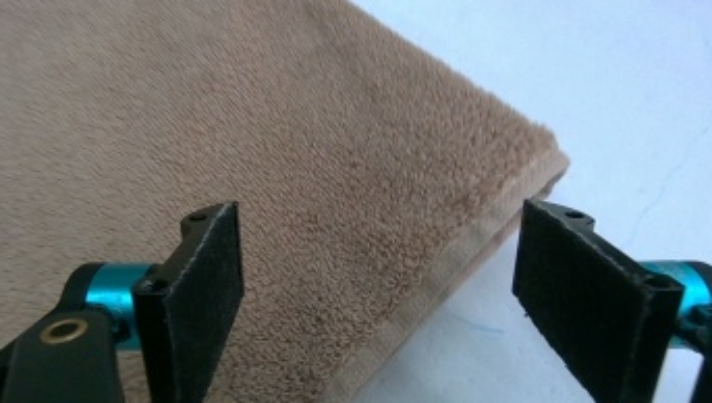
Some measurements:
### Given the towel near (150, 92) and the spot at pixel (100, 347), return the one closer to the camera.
the spot at pixel (100, 347)

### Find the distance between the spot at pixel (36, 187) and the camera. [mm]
143 millimetres

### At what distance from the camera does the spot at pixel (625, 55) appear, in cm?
18.9 centimetres

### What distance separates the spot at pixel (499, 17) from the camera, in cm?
19.7 centimetres

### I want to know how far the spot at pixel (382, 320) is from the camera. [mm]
106 millimetres

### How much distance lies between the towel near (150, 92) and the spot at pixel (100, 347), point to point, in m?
0.139 metres

